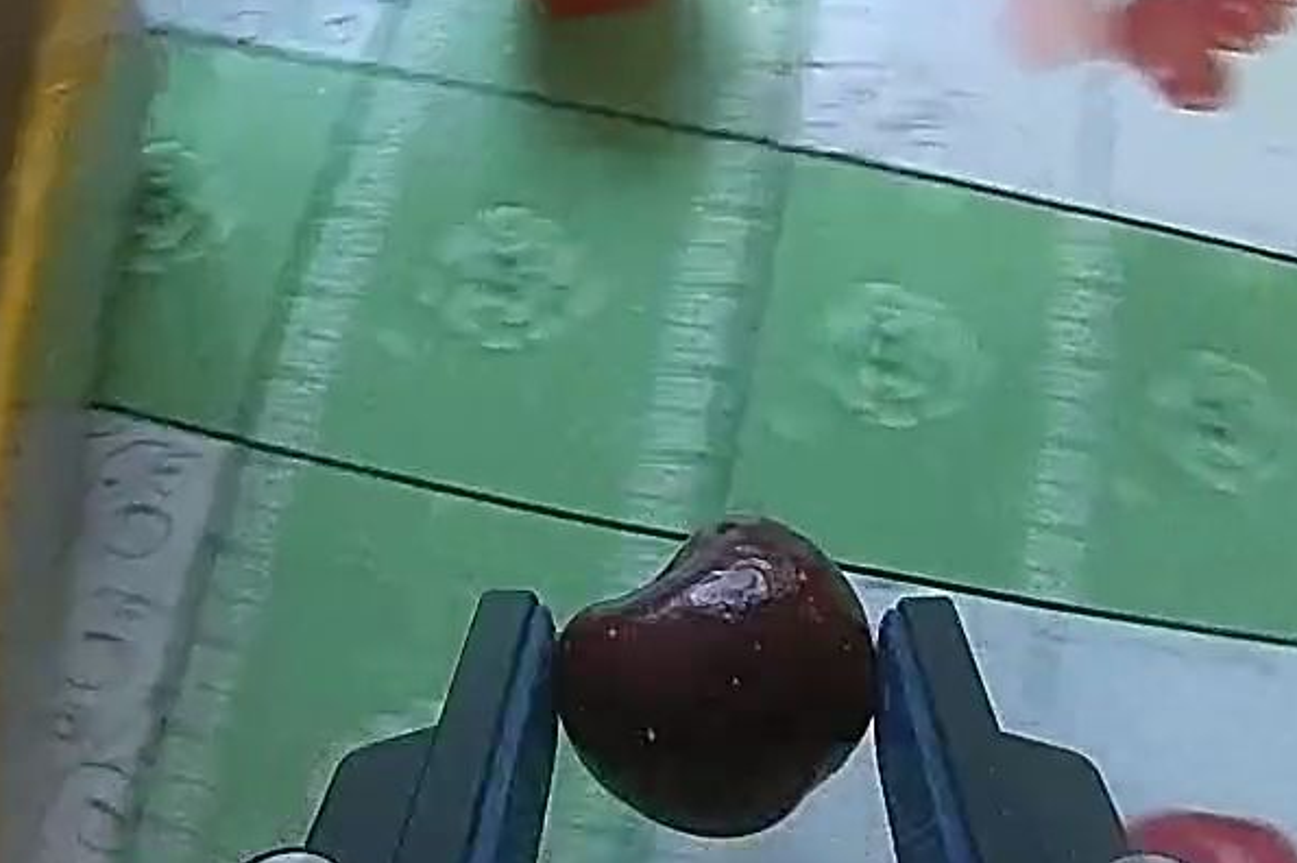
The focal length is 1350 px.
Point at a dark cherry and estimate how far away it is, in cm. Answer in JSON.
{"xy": [713, 707], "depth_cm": 10.9}
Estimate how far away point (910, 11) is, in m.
0.201
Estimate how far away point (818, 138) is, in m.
0.191
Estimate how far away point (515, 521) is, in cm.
16.6
